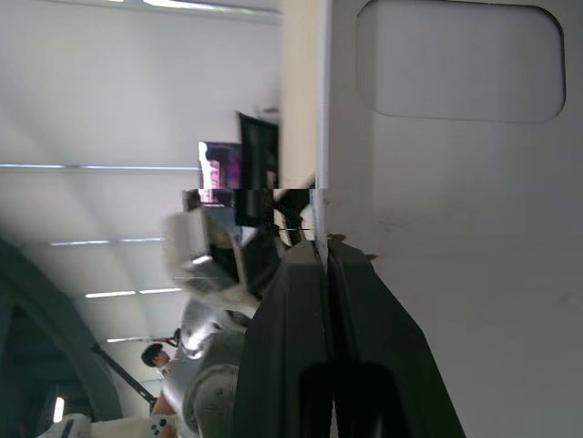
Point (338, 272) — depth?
~77 millimeters.
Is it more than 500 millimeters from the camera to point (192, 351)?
No.
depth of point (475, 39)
~116 millimeters.
